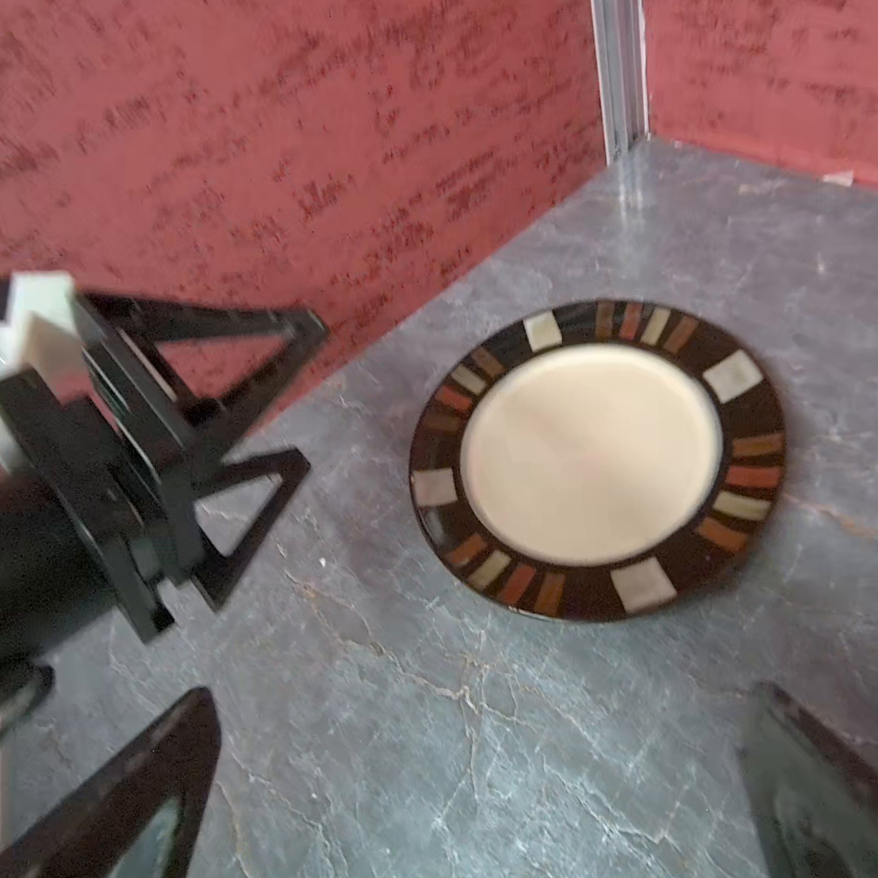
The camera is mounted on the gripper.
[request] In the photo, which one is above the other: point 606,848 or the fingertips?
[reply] the fingertips
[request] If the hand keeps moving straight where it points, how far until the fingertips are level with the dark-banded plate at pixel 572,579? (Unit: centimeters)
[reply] 15.3 centimeters
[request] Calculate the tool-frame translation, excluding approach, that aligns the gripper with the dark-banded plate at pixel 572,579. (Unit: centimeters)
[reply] 5.6 centimeters right; 11.1 centimeters down
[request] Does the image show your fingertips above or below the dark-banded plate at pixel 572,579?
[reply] below
